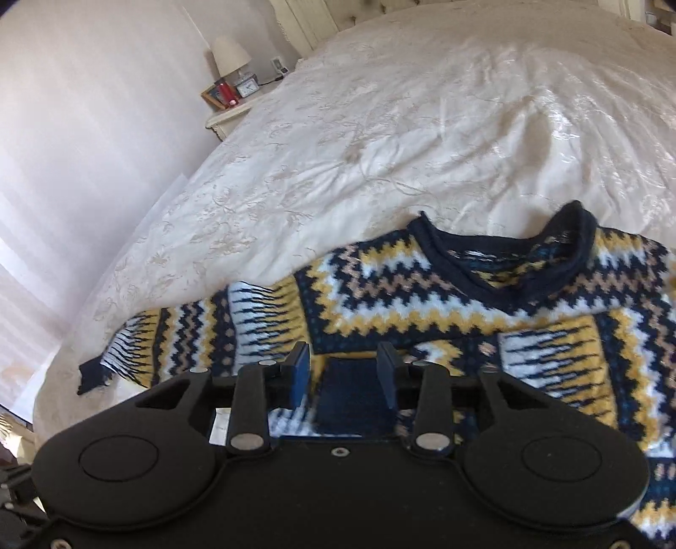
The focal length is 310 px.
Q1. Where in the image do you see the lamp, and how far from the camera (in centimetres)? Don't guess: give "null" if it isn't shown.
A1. (x=230, y=55), 122.3 cm

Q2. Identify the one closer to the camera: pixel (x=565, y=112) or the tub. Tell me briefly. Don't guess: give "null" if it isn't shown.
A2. null

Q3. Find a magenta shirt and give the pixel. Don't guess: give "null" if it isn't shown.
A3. null

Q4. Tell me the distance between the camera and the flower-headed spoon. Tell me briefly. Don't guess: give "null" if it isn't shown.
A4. null

